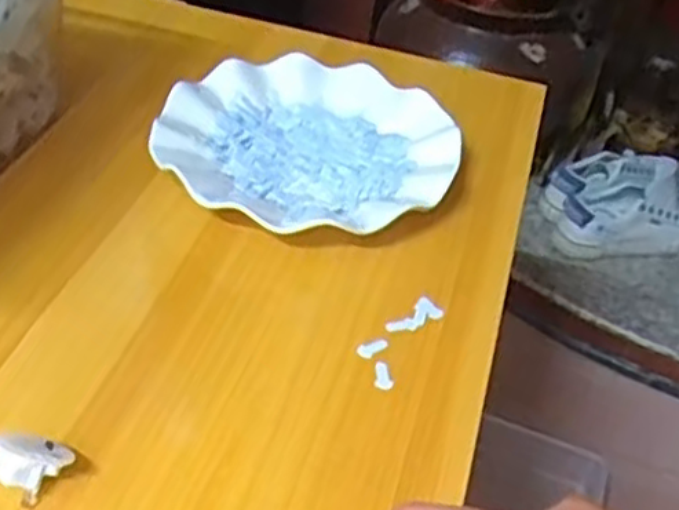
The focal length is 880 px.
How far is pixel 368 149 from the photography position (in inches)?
22.33

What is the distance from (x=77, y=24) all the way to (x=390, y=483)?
1.472ft

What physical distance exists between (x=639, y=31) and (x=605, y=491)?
74.9cm

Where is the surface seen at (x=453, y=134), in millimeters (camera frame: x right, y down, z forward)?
(74, -78, 567)

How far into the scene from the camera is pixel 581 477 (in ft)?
3.31

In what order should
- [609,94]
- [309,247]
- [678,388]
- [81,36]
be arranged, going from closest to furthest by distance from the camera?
[309,247] < [81,36] < [678,388] < [609,94]

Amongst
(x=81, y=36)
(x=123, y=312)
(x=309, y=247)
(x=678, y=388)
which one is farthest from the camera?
(x=678, y=388)

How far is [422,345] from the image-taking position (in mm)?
451

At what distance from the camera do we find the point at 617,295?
1200 millimetres

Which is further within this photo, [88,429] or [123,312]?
[123,312]

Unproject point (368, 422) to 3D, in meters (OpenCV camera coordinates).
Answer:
(0.014, 0.079, 0.413)

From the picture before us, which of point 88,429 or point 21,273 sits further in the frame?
point 21,273

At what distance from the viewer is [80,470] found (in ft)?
1.21

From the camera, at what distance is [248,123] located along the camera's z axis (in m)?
0.57

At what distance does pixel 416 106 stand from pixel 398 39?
721mm

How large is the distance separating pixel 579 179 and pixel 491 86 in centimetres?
64.7

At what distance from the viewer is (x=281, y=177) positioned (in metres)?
0.54

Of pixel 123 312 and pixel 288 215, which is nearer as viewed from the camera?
pixel 123 312

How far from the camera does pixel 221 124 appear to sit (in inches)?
22.23

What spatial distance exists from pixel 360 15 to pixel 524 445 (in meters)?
0.67

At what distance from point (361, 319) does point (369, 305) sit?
12mm

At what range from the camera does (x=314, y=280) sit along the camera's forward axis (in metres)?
0.48

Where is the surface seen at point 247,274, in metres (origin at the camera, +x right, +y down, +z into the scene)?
(-0.051, 0.011, 0.479)
